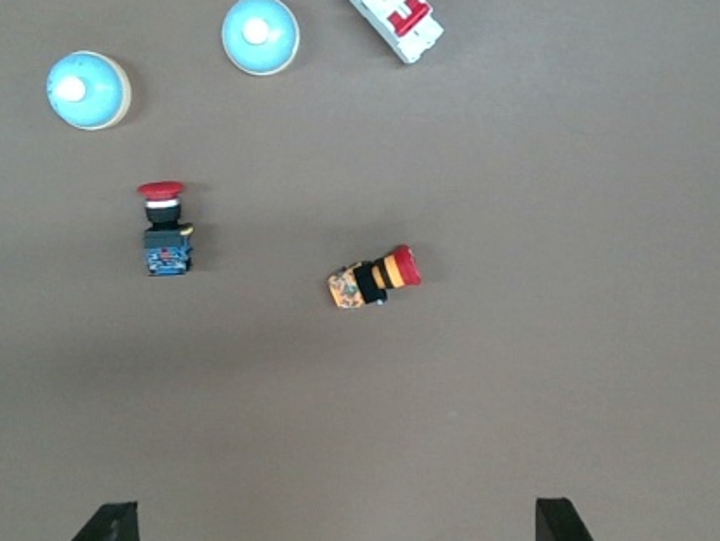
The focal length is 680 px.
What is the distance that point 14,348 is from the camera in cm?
62.7

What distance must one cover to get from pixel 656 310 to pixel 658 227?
0.079 meters

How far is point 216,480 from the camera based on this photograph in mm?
657

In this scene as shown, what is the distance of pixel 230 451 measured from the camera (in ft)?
2.134

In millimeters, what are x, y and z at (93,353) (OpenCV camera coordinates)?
(-246, 77, 629)

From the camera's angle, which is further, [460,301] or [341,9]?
[460,301]

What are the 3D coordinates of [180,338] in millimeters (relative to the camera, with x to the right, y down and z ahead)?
(-165, 62, 626)

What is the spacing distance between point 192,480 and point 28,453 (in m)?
0.157

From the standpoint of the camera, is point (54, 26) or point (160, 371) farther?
point (160, 371)

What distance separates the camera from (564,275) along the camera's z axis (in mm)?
615

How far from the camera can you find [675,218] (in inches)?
23.75

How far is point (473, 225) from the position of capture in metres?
0.605

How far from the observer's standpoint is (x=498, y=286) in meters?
0.617

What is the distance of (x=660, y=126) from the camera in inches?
23.06

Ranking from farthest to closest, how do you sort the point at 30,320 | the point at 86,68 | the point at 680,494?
the point at 680,494 → the point at 30,320 → the point at 86,68

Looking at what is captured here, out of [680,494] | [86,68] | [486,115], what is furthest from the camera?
[680,494]

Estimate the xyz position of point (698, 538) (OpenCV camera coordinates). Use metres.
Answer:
(0.346, 0.274, 0.674)

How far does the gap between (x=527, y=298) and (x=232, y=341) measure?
276 mm

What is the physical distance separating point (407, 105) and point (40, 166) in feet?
1.063

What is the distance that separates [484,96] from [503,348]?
0.759 feet

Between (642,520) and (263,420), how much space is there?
394mm

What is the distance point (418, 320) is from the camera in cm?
62.3

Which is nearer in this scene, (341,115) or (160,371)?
(341,115)
